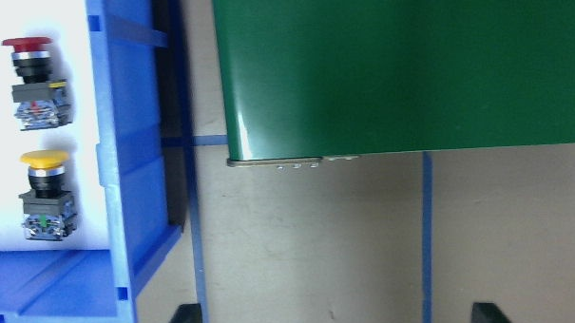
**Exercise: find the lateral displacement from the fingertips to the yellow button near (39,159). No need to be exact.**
25 centimeters to the left

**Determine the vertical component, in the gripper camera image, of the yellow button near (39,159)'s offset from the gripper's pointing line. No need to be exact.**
3 centimeters up

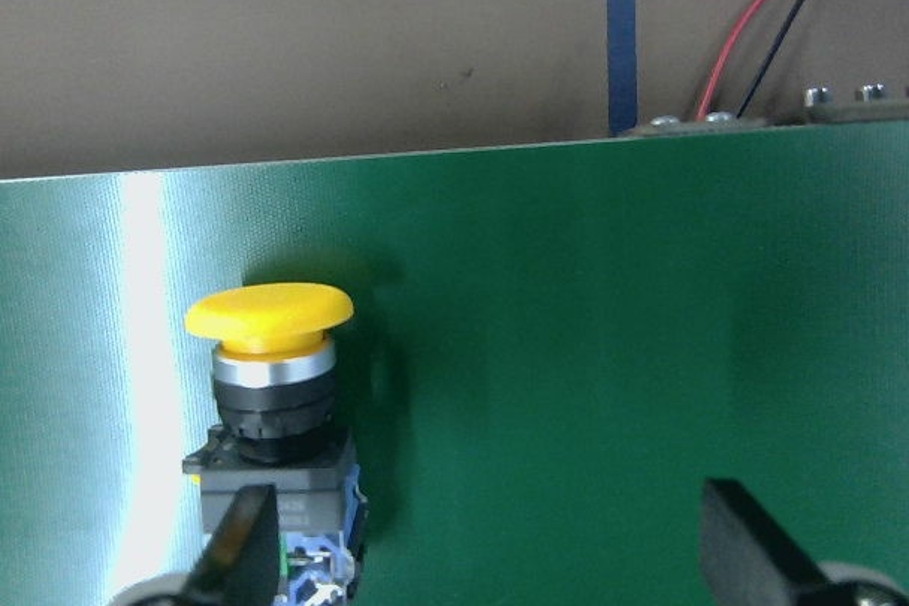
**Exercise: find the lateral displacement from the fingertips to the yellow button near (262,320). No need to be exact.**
5 centimeters to the left

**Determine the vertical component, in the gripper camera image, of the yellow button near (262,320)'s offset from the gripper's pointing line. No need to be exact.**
4 centimeters up

